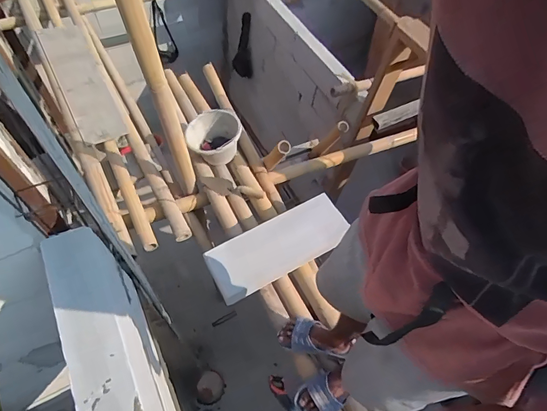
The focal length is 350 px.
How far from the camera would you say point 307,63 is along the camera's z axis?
7.276 ft

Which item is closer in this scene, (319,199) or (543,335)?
(543,335)

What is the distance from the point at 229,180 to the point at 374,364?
100.9 cm

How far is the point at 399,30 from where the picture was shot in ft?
5.28

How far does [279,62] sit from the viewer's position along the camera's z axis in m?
2.37

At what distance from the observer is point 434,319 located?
0.48m

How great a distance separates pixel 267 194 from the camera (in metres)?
1.51

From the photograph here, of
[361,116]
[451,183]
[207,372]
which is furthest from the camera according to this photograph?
[207,372]

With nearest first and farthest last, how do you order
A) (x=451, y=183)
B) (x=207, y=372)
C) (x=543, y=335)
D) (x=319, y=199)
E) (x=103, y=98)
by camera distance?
(x=451, y=183)
(x=543, y=335)
(x=319, y=199)
(x=103, y=98)
(x=207, y=372)

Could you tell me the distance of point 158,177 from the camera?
5.004ft

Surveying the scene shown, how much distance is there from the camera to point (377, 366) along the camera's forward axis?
68.4cm

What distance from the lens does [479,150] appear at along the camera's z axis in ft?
0.78

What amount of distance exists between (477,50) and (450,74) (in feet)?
0.06

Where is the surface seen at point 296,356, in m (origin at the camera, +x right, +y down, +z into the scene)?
(0.075, 0.512, 1.194)

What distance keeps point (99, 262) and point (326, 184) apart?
194.3cm

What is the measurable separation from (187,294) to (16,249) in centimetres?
216.4

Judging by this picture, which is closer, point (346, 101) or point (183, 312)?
point (346, 101)

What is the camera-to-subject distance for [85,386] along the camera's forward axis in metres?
0.58

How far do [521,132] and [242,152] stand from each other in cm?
153.3

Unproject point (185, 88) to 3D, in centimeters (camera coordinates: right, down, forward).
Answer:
(-47.1, -62.7, 185.9)

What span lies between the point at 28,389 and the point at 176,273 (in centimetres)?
152.1

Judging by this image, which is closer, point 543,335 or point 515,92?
point 515,92

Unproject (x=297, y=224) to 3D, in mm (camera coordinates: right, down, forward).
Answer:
(90, 73, 1347)
